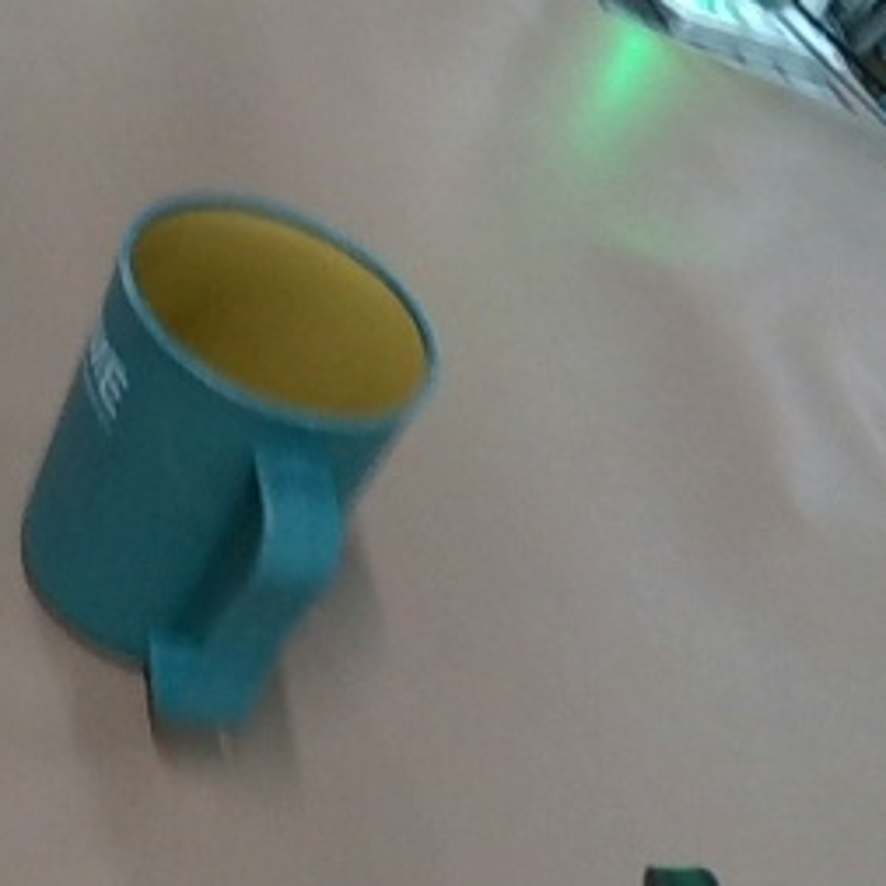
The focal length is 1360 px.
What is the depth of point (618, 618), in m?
0.436
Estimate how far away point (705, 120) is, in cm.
84.2
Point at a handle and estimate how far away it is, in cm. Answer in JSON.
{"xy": [204, 663], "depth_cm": 31.3}
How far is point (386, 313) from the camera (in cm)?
33.6
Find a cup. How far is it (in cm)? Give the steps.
Location: (204, 565)
Endpoints: (104, 647), (323, 224)
Size in pixels = sqrt((323 - 104)^2 + (647 - 224)^2) = 476 px
True size: about 11.9 cm
Distance = focal length * true size / size in pixels = 1360 * 11.9 / 476 = 34.0 cm
